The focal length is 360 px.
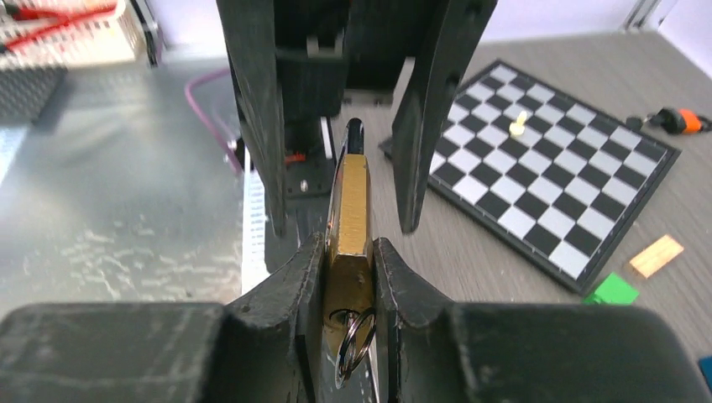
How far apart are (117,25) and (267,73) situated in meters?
0.624

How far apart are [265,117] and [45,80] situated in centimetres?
67.0

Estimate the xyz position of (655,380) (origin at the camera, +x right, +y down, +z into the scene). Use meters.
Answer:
(0.026, 0.015, 0.031)

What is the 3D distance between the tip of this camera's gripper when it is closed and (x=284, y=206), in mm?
44

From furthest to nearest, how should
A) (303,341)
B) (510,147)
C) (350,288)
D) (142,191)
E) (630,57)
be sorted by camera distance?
(630,57) > (510,147) > (142,191) > (350,288) > (303,341)

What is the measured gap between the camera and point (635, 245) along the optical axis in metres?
0.455

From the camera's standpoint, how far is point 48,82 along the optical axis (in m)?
0.593

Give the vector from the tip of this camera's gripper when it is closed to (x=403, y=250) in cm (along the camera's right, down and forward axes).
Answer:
(5.9, 4.2, 30.0)

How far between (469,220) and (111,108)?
589 mm

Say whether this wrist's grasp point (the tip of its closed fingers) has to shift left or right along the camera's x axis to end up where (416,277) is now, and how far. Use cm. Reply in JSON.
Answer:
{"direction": "right", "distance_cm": 1.9}

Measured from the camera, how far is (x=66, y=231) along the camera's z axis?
455mm

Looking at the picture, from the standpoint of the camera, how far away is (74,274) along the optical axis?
0.422 metres

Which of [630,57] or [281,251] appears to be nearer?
[281,251]

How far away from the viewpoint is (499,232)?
0.443m

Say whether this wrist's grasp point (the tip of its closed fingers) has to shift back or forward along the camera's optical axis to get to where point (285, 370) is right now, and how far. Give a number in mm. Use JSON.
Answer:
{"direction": "back", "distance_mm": 82}

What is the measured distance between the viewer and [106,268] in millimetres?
427

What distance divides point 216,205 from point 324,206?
0.144 m

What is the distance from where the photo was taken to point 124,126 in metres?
0.565

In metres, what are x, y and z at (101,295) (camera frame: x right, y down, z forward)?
(-0.291, 0.105, 0.408)

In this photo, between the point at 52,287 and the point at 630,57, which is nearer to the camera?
the point at 52,287

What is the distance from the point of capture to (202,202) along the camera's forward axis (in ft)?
1.589

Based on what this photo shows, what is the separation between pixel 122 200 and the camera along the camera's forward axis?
48.5cm

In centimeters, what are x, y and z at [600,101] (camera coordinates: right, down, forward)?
(41.6, -17.4, 61.7)

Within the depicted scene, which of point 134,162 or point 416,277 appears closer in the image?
point 416,277

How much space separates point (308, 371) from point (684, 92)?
0.833 m

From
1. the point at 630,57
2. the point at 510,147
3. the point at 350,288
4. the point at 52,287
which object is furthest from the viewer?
the point at 630,57

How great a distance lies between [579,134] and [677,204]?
157 mm
